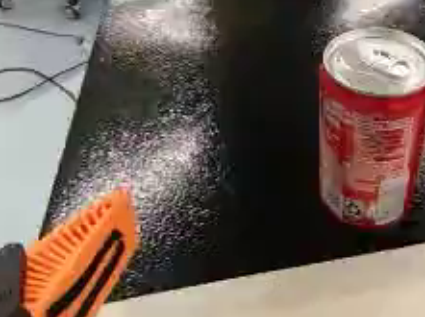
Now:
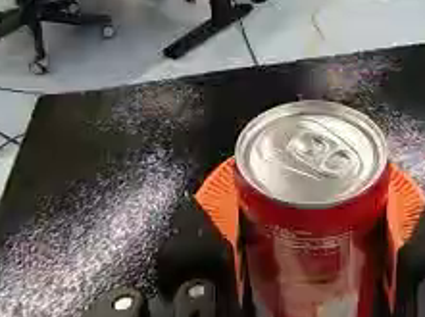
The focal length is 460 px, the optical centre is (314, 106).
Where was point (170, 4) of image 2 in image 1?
out of view
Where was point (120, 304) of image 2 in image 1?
moved
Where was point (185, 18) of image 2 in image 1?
out of view
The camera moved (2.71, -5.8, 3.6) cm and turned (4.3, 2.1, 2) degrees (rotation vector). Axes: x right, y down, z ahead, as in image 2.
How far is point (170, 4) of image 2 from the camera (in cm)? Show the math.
Match in image 1: out of view, so can't triangulate
Depth by eye ≈ 250.5 cm
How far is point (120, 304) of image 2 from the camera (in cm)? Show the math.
Match in image 1: it moved, so can't triangulate
Depth by eye ≈ 12.3 cm
